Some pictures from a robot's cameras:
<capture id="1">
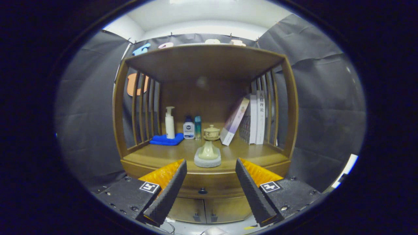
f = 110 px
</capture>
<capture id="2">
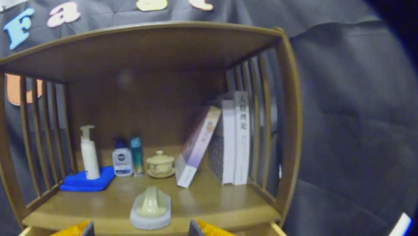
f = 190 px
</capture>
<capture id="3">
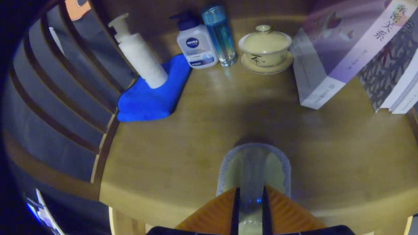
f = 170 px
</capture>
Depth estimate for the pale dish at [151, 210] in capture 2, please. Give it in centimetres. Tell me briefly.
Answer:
27.7 cm, roughly.
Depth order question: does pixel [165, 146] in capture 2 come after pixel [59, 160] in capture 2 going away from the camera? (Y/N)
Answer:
Y.
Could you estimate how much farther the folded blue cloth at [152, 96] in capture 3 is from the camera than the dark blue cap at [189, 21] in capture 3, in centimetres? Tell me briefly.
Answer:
Around 5.8 cm deeper.
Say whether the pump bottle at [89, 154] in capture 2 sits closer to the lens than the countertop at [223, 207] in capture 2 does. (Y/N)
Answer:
N.
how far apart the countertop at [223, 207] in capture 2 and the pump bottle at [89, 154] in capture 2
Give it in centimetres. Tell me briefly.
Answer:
approx 40.5 cm
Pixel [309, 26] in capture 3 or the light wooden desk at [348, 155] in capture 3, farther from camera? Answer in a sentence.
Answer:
It's pixel [309, 26] in capture 3.
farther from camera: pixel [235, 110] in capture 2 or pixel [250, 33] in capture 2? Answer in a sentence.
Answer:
The more distant is pixel [235, 110] in capture 2.
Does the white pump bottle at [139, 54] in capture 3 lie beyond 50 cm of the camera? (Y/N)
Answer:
N.
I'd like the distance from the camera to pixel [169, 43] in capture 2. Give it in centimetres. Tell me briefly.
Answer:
Roughly 34.4 cm.
